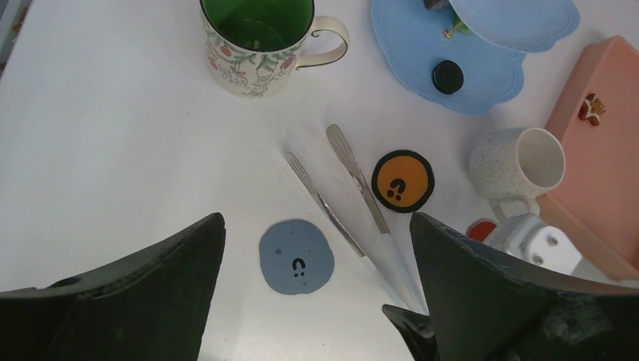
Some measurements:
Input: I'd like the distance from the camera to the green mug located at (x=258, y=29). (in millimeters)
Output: 382 millimeters
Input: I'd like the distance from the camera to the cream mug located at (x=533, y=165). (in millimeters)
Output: 414 millimeters
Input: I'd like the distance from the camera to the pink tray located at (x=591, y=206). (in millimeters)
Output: 487 millimeters
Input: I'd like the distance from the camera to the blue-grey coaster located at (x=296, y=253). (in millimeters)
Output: 369 millimeters
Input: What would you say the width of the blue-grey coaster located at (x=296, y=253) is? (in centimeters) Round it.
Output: 8 centimeters
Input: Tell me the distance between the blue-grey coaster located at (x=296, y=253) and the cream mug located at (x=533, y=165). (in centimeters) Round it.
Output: 32 centimeters
